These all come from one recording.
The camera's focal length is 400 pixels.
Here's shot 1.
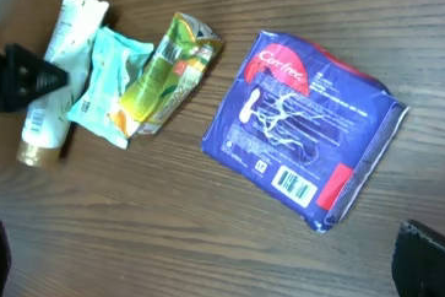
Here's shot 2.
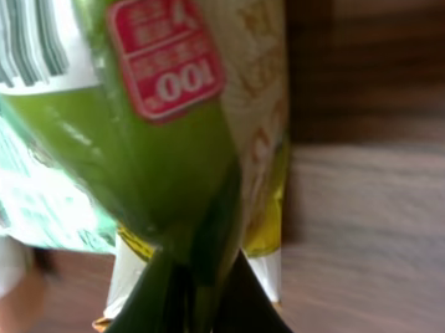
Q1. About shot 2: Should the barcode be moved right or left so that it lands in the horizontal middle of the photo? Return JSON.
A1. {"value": "right"}

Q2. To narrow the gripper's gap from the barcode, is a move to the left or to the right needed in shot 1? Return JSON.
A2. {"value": "right"}

